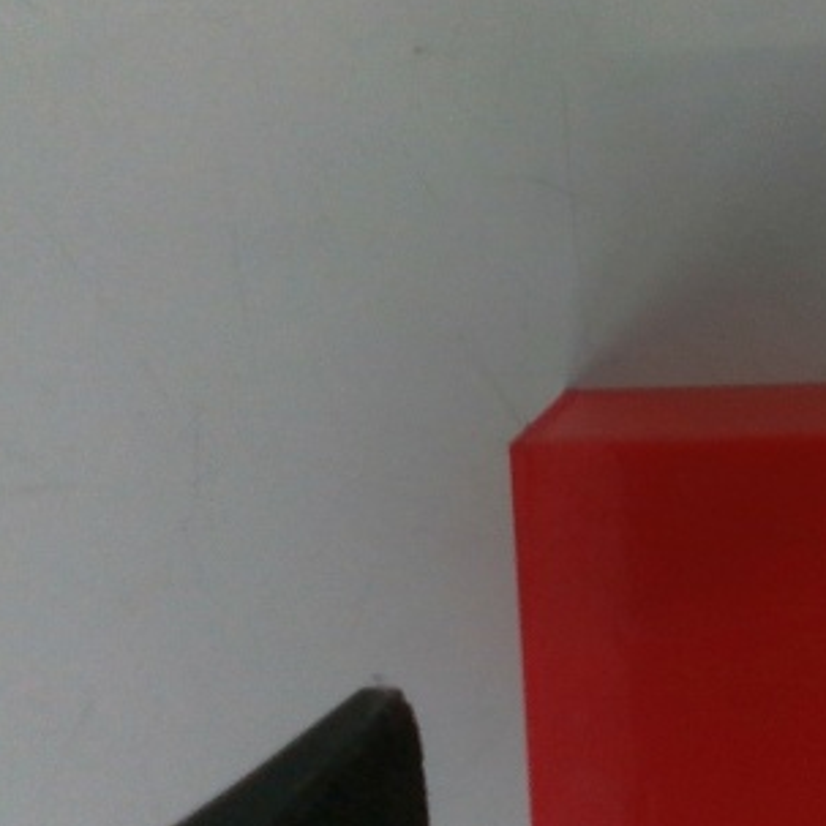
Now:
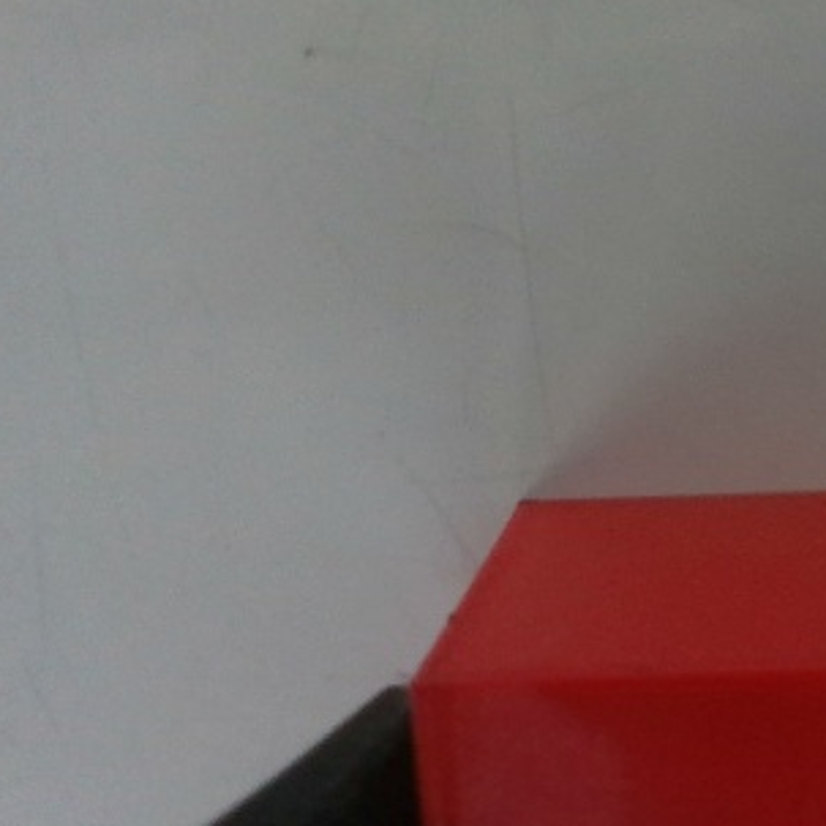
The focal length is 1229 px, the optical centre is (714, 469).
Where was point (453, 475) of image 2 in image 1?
[514, 370]
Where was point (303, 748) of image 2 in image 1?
[393, 586]
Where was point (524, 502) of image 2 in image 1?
[568, 390]
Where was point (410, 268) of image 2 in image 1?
[486, 211]
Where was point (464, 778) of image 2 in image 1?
[546, 511]
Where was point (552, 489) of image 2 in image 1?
[589, 381]
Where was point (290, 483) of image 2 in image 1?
[390, 376]
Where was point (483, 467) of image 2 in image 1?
[537, 364]
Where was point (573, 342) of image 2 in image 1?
[607, 267]
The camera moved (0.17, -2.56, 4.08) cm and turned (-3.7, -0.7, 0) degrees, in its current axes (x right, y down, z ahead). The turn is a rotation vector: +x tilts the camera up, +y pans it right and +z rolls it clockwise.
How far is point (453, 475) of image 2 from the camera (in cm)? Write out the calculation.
In image 1: (514, 370)
Lens distortion: small
With the camera's turn undone = (514, 370) rotated by (3.7, 0.7, 0) degrees = (528, 290)
Disparity in y = 290 - 475 = -185 px
Pixels from centre = 290 - 469 = -179 px
Depth = (focal length · move down - pixels from centre · move ahead) / disparity = (1229 · (-2.56) - (-179) · 4.08) / (-185) = (-3146.24 - (-730.32)) / (-185) = -2415.92 / (-185) = 13.1 cm
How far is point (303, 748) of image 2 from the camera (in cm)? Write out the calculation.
In image 1: (393, 586)
Lens distortion: small
With the camera's turn undone = (393, 586) rotated by (3.7, 0.7, 0) degrees = (410, 506)
Disparity in y = 506 - 748 = -242 px
Pixels from centre = 506 - 469 = 37 px
Depth = (focal length · move down - pixels from centre · move ahead) / disparity = (1229 · (-2.56) - 37 · 4.08) / (-242) = (-3146.24 - 150.96) / (-242) = -3297.2 / (-242) = 13.6 cm
